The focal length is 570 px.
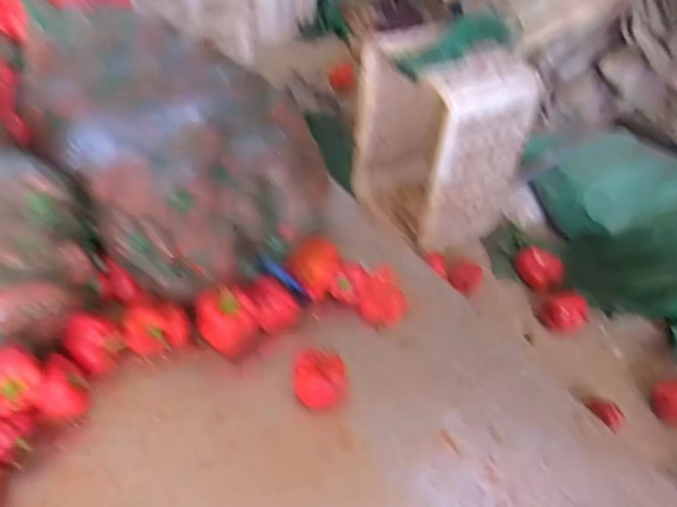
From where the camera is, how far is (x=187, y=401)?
0.849m

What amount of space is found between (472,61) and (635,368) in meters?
0.874

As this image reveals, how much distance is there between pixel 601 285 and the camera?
4.873 ft

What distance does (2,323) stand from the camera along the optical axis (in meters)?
0.791

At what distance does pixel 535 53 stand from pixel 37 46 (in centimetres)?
132.6

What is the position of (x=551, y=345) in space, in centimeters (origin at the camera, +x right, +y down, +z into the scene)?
(54.7, 23.8, 146.9)

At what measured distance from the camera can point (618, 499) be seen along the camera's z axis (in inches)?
31.14

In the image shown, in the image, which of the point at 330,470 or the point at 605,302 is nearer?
the point at 330,470

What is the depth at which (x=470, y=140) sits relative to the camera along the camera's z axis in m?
1.359

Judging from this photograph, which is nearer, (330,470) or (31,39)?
(330,470)

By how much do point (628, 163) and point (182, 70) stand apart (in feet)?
3.642

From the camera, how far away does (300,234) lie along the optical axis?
95.2 cm

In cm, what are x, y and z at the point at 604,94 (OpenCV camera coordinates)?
(83.6, -50.2, 180.0)

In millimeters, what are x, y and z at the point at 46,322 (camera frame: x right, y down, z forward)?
(-420, 99, 822)

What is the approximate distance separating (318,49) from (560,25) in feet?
4.004

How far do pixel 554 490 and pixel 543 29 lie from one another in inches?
51.91

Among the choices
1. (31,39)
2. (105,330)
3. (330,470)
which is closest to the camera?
(330,470)

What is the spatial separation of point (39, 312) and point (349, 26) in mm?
1940

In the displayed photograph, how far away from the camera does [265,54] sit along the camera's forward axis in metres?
2.722

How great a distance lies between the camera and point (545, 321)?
148.2cm

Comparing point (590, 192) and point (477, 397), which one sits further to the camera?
point (590, 192)

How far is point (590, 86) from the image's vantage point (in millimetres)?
1827

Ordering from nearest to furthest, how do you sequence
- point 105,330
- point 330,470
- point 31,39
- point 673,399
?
point 330,470, point 105,330, point 31,39, point 673,399
